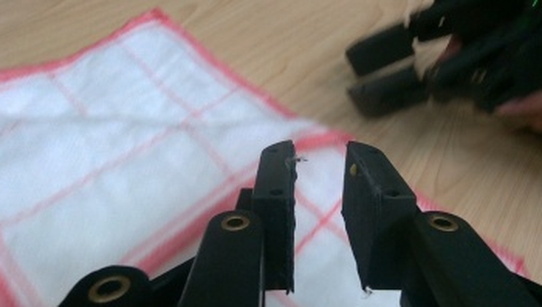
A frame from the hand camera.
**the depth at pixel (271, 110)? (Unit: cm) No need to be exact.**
21 centimetres

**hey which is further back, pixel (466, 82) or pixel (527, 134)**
pixel (527, 134)

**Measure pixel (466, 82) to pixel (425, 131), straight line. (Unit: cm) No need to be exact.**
6 centimetres

